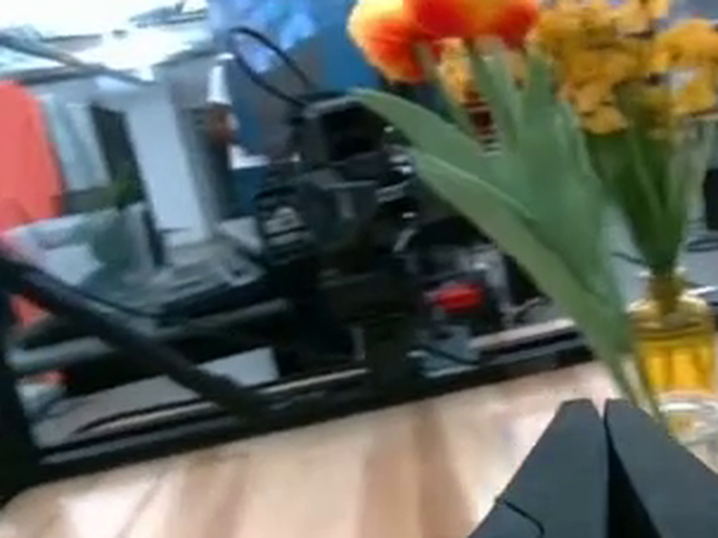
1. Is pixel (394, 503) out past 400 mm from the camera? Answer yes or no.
Yes
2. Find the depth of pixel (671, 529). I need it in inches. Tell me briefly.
From where the picture was taken, pixel (671, 529) is about 2.5 in away.
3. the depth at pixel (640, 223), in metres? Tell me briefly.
Pixel (640, 223) lies at roughly 0.534 m from the camera.
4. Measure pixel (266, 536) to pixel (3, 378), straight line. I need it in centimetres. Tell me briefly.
A straight line from pixel (266, 536) to pixel (3, 378) would be 36.1 cm long.
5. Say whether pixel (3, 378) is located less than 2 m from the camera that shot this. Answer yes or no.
Yes
